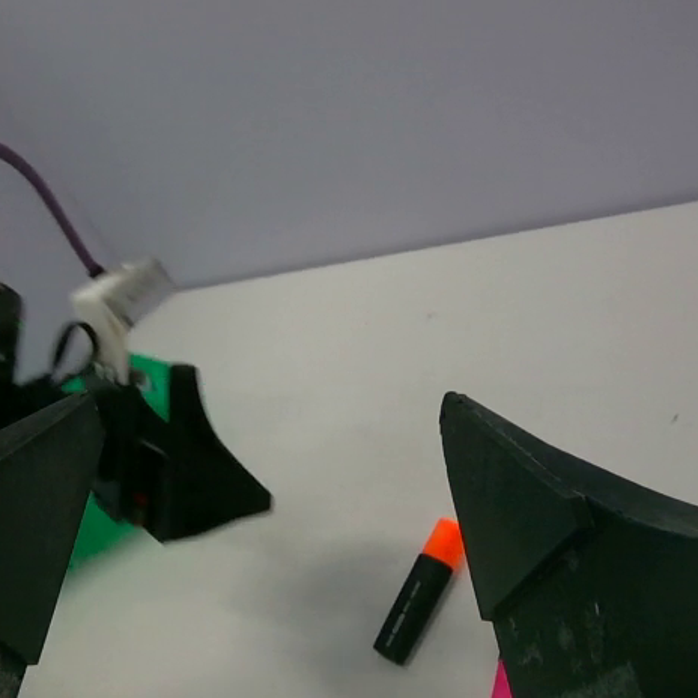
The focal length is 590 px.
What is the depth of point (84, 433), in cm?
14.0
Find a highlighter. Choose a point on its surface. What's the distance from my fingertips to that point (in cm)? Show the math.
Where the fingertips would meet: pixel (268, 408), depth ≈ 14.9 cm
Highlighter: pixel (437, 563), depth ≈ 41.1 cm
Ahead = object depth - fingertip depth = 41.1 - 14.9 = 26.2 cm
Right of the fingertips ≈ 10.8 cm
Down from the fingertips ≈ 14.2 cm
Total distance = √(ahead² + right² + down²) = √(26.2² + 10.8² + 14.2²) = 31.7 cm
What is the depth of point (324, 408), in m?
0.624
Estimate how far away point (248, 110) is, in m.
0.757
